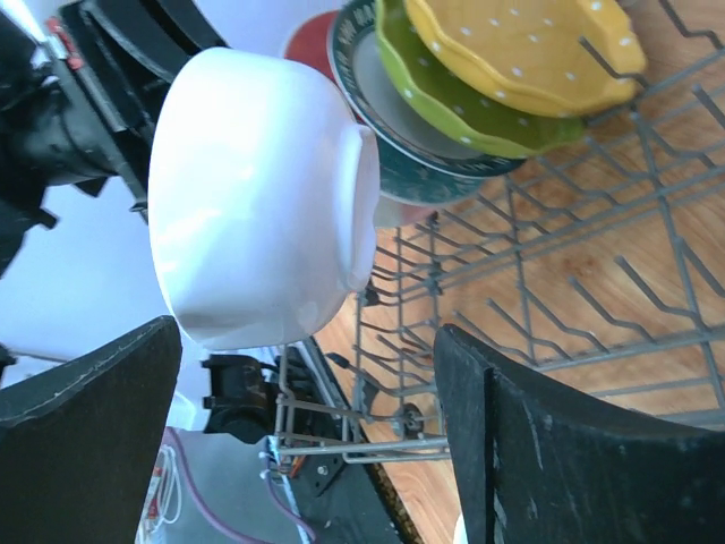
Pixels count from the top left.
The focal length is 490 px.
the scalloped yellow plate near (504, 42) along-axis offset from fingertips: 10.3 in
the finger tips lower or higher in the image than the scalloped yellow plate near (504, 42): lower
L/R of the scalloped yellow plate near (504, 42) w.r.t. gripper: right
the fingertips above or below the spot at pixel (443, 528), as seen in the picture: above
